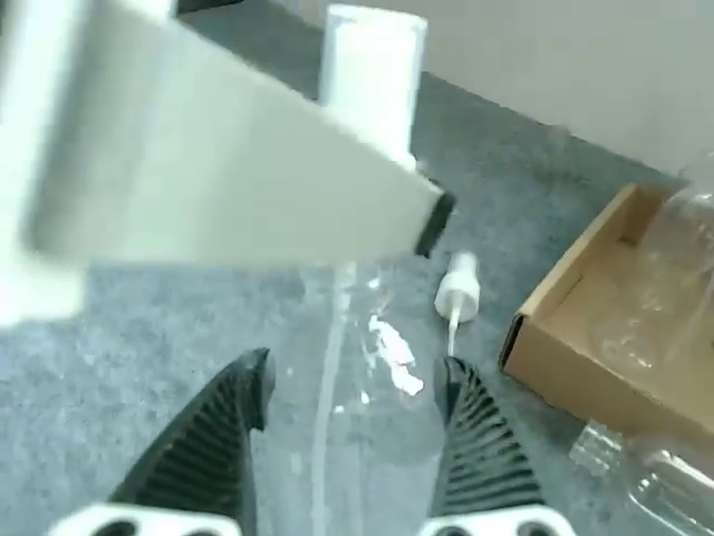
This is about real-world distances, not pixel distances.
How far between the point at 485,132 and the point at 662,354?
239mm

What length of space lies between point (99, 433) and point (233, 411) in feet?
0.502

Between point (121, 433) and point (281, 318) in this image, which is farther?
point (281, 318)

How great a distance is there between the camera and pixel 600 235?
28.3 cm

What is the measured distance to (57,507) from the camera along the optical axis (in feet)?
0.633

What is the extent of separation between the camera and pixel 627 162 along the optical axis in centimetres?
40.7

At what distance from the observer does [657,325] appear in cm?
27.7

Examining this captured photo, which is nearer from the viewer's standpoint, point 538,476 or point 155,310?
point 538,476

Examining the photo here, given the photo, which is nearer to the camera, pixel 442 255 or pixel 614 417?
pixel 614 417

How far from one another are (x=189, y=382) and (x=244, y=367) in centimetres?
14.0

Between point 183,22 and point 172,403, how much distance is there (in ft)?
1.694

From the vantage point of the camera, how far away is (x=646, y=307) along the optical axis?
0.941 ft

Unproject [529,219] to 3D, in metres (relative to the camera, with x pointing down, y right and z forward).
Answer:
(-0.033, 0.109, 0.344)

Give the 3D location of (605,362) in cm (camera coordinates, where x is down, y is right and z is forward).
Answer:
(4.8, 12.0, 25.7)

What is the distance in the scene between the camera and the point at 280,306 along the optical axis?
0.274 m

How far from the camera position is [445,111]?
1.495 feet

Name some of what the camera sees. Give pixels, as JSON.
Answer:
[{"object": "clear bottle", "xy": [373, 346]}]

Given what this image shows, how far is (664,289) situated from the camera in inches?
10.65
